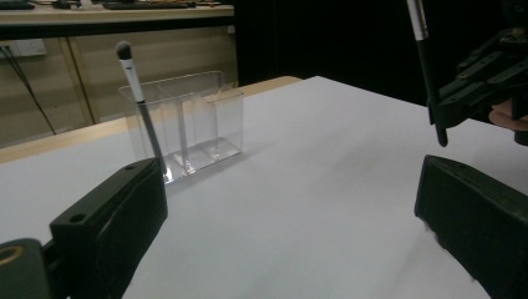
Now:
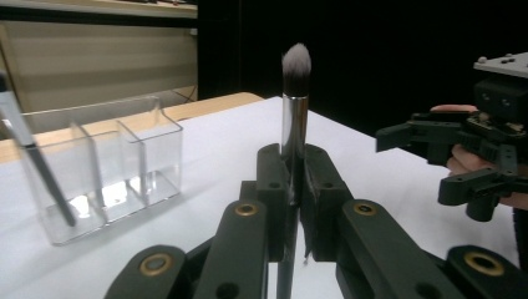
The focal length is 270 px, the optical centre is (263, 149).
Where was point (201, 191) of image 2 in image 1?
[259, 150]
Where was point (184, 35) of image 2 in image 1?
[222, 35]
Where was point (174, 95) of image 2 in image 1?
hidden
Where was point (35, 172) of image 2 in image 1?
[144, 125]
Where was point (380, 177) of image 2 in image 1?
[424, 136]
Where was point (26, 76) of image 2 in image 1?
[94, 85]
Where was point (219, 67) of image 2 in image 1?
[257, 60]
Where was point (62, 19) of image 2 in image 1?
[122, 29]
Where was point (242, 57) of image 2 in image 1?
[278, 48]
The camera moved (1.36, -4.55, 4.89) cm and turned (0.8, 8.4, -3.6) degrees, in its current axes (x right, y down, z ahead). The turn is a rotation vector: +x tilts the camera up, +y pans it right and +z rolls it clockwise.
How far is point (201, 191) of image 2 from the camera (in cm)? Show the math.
In image 1: (259, 150)
Lens distortion: small
With the camera's turn undone = (259, 150) rotated by (-0.8, -8.4, 3.6) degrees = (219, 152)
Parallax in y = 152 - 191 = -39 px
Pixels from centre = 152 - 149 = 3 px
Depth = (focal length × move down - pixels from centre × move ahead) / parallax = (270 × (-4.55) - 3 × 4.89) / (-39) = (-1228.5 - 14.67) / (-39) = -1243.17 / (-39) = 31.9 cm
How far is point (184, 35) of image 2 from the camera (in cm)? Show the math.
In image 1: (222, 35)
Lens distortion: small
With the camera's turn undone = (222, 35) rotated by (-0.8, -8.4, 3.6) degrees = (188, 32)
Parallax in x = 188 - 184 = 4 px, too small to triangulate
Estimated depth ≈ 162.2 cm
